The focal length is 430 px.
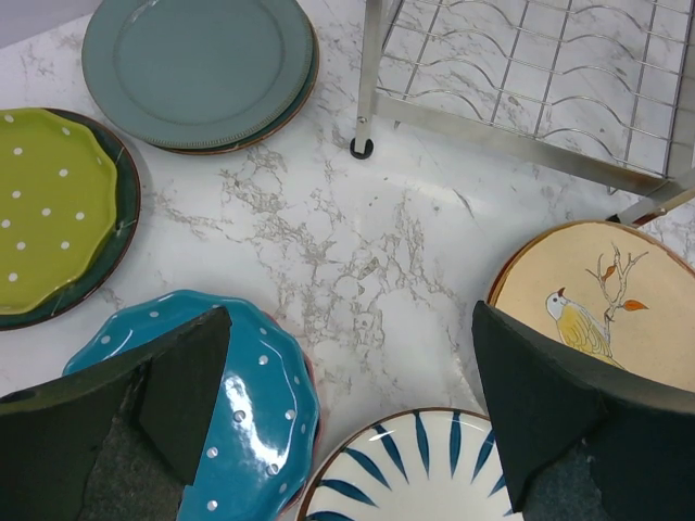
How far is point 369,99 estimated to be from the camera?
33.7 cm

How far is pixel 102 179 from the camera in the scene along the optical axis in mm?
384

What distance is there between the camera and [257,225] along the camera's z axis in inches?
15.95

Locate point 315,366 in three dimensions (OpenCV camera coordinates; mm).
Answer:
(-33, 91, 372)

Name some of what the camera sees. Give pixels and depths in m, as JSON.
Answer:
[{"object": "teal plate", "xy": [255, 413], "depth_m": 0.336}, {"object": "grey-blue plate", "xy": [196, 65], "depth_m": 0.424}, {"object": "bird", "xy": [573, 325], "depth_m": 0.360}]

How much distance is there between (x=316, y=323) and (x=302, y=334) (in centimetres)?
1.6

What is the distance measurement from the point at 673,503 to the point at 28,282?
43.9 cm

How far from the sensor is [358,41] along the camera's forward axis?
18.27 inches

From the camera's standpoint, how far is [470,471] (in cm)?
31.3

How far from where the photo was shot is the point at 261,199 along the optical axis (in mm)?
412

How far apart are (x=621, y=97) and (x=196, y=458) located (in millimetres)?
524

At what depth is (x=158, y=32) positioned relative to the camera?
42.9 centimetres

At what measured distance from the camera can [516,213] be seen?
413 millimetres

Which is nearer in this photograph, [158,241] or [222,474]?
[222,474]

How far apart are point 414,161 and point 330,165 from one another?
0.084 m

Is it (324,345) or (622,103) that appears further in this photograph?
(622,103)

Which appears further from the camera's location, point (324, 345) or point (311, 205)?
point (311, 205)

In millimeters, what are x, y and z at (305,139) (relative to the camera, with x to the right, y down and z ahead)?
(-48, -124, 430)
